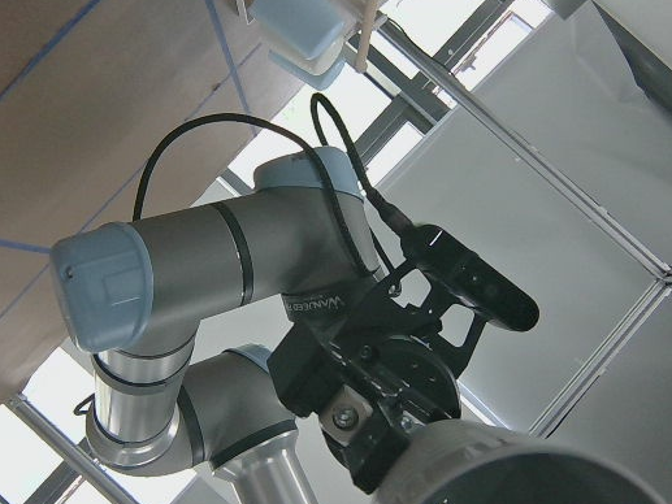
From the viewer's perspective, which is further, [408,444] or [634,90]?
[634,90]

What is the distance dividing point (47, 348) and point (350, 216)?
1.024m

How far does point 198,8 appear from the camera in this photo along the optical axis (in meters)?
0.733

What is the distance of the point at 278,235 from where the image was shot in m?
0.430

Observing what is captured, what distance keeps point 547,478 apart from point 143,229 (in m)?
0.288

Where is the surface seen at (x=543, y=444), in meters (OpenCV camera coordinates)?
(0.064, 0.059, 0.186)

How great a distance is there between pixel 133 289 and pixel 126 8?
36.7 centimetres

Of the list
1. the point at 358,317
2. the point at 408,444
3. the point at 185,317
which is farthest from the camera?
the point at 185,317

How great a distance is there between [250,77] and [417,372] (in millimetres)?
829

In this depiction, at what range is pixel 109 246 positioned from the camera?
14.83 inches

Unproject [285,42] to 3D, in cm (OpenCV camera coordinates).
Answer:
(-5.6, -23.3, 67.1)

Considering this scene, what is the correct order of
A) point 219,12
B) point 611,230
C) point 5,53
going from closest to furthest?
point 5,53 < point 219,12 < point 611,230

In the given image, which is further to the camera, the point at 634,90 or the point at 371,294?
the point at 634,90

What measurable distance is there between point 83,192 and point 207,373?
376 millimetres

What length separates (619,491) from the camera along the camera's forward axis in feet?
0.630

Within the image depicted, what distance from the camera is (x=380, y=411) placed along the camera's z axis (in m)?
0.282

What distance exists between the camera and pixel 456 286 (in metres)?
0.344

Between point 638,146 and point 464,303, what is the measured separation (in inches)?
113.68

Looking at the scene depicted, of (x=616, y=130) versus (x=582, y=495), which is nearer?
(x=582, y=495)

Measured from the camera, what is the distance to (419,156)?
2.667 meters

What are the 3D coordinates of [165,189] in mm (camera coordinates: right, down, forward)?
(-317, -117, 1124)

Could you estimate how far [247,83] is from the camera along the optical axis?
106.6 cm

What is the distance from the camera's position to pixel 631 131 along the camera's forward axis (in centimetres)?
286.2
